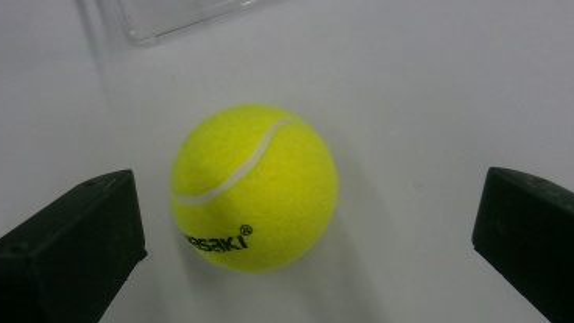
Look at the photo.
Operator: Give me the width of the tennis ball at x=255, y=188, please. Give it in mm. Answer in JSON.
Robot: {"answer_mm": 61}
Operator: What's the camera's distance to the tennis ball at x=255, y=188, in mm? Answer in JSON.
Robot: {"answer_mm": 109}
